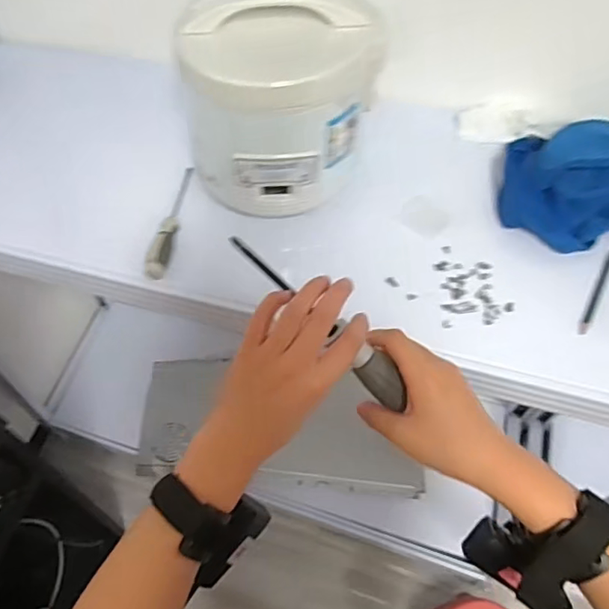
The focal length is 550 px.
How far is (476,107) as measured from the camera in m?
0.801

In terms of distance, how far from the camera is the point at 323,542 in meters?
1.381

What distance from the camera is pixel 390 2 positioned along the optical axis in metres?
0.813

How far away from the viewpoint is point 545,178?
696mm

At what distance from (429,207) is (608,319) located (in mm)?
242

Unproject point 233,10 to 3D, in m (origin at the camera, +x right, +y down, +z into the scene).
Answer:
(-0.075, -0.291, 0.564)

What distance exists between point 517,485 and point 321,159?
390 mm

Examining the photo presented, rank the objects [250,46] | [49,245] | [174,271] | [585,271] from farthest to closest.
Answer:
1. [49,245]
2. [174,271]
3. [585,271]
4. [250,46]

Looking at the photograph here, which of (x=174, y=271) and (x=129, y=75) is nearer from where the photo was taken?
(x=174, y=271)

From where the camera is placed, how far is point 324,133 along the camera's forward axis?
603 mm

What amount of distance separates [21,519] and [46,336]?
0.580 meters

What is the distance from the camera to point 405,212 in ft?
2.342

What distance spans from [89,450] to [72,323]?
363 mm

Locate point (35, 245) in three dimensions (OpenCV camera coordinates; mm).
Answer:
(-531, -114, 1031)

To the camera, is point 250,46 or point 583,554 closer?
point 583,554

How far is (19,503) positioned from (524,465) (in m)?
0.797

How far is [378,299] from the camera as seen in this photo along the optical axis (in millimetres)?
638

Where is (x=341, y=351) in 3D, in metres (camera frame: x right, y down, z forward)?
(0.023, 0.033, 0.379)

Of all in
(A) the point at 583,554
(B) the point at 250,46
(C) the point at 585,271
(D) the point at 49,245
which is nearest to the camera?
(A) the point at 583,554

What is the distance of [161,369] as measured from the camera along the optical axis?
1470 mm

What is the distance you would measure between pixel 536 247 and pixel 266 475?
32.59 inches

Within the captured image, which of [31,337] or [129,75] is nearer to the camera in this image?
[129,75]

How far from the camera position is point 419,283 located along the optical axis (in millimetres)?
656
